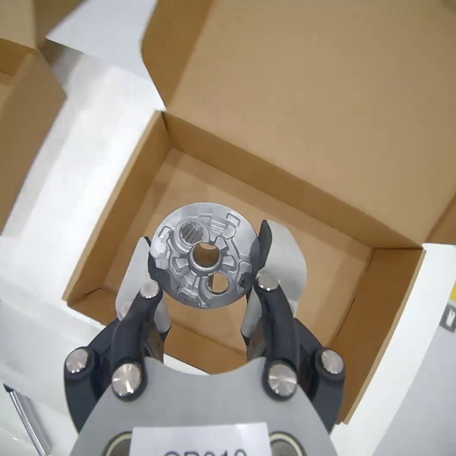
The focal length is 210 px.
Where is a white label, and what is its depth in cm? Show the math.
Position in the image: (203, 441)
Opposite edges: (131, 439), (269, 439)
Size in the image = 269 - 131 = 138 px
Physical size ≈ 3.2 cm
Depth = focal length * physical size / size in the image = 210 * 3.2 / 138 = 4.9 cm
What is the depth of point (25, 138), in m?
0.220
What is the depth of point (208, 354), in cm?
24.2
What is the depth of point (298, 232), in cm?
26.7
